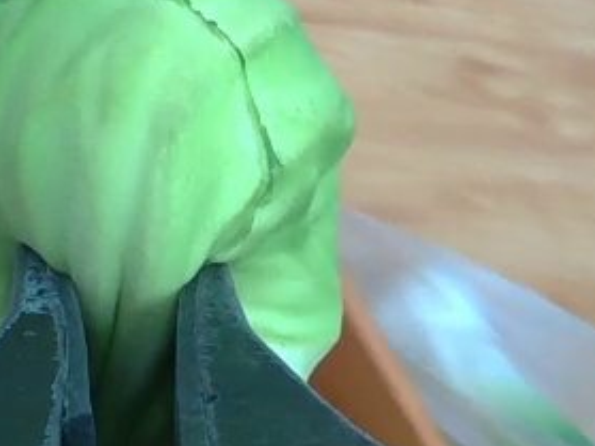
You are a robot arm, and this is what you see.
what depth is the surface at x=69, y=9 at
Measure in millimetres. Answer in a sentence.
The depth is 119 millimeters.

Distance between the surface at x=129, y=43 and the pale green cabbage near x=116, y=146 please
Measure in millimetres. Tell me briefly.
Somewhere around 14 millimeters.

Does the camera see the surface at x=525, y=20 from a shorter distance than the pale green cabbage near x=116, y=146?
No.

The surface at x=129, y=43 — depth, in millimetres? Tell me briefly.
Around 117 millimeters.

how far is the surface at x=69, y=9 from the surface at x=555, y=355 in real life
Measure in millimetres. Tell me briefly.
Looks like 545 millimeters.

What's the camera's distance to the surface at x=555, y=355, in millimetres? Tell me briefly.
About 618 millimeters.

